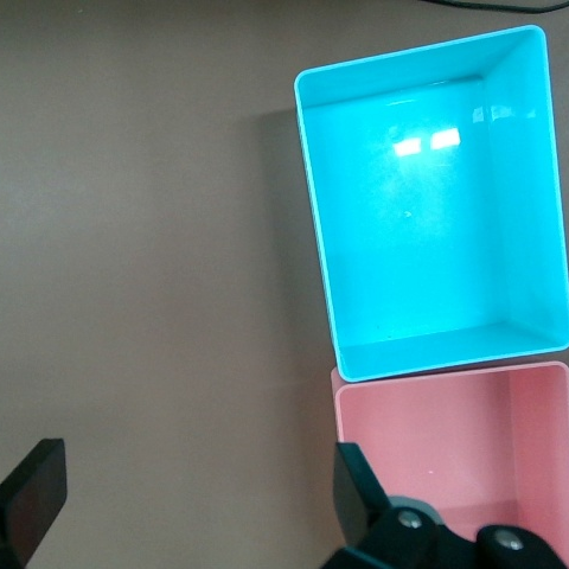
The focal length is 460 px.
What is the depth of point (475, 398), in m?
0.573
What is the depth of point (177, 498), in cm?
61.6
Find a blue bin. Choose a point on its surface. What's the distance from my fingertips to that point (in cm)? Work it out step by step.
Where the fingertips would meet: pixel (203, 453), depth ~ 16.4 cm
Blue bin: pixel (429, 141), depth ~ 54.9 cm
Forward = object depth - fingertip depth = 54.9 - 16.4 = 38.5 cm
Right of the fingertips ~ 24.6 cm
Down from the fingertips ~ -23.4 cm
Straight-line distance = sqrt(forward**2 + right**2 + down**2) = sqrt(38.5**2 + 24.6**2 + (-23.4)**2) = 51.3 cm
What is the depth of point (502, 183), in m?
0.535
